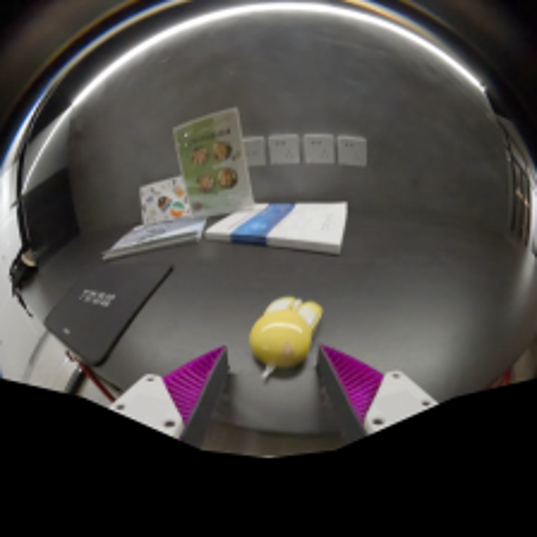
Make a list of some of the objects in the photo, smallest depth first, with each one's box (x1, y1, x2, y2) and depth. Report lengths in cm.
1. yellow computer mouse: [249, 297, 324, 379]; 17.8 cm
2. white and blue book: [204, 201, 348, 254]; 44.5 cm
3. stack of booklets: [103, 218, 206, 259]; 51.3 cm
4. white wall socket: [338, 137, 367, 165]; 51.5 cm
5. white wall socket: [304, 134, 336, 163]; 53.2 cm
6. white wall socket: [268, 134, 300, 165]; 55.1 cm
7. white wall socket: [242, 137, 266, 165]; 56.4 cm
8. small white patterned card: [139, 177, 192, 225]; 64.6 cm

